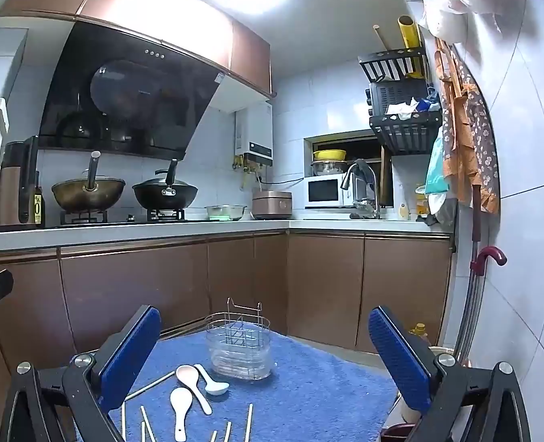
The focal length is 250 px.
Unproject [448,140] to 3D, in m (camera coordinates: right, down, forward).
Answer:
(0.646, -0.307, 0.702)

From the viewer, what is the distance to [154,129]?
114.8 centimetres

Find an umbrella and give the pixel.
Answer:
(480, 263)

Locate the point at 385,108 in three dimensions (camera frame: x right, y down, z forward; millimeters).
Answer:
(623, -629, 1164)

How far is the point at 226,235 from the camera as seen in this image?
1.036 m

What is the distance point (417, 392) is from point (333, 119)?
2038mm

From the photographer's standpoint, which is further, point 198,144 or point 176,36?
point 198,144

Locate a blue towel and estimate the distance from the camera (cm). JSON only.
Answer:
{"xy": [309, 403], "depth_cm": 38.4}

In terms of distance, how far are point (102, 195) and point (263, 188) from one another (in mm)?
1508

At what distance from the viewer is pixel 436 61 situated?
727 millimetres

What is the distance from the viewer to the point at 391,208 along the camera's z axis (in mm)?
1600

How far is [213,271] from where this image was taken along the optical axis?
38.15 inches

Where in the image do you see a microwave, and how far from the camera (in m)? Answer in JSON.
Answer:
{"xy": [323, 192], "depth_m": 1.867}

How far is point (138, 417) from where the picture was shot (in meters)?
0.294

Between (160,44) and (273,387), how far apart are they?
1360 mm

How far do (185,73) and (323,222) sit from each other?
1.069 m

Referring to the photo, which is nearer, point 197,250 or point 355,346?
point 197,250

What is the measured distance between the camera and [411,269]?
3.398 feet

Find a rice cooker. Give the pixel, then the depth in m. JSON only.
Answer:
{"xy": [272, 204], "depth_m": 1.791}

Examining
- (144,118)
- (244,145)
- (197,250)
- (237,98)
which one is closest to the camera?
(197,250)

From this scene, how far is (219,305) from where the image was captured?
39.20 inches
